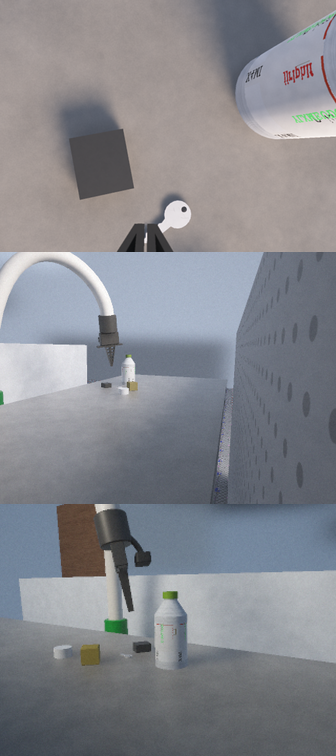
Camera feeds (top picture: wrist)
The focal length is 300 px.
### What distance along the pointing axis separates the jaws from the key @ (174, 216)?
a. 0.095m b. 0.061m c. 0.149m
a.

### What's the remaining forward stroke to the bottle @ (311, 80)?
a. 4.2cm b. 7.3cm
a.

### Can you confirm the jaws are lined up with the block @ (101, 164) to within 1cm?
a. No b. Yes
a.

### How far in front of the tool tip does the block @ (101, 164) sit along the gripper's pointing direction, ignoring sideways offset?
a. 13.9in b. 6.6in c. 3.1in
c.

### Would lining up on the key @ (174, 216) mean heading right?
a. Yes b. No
a.

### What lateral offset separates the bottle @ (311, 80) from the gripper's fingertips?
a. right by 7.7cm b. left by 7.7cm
a.

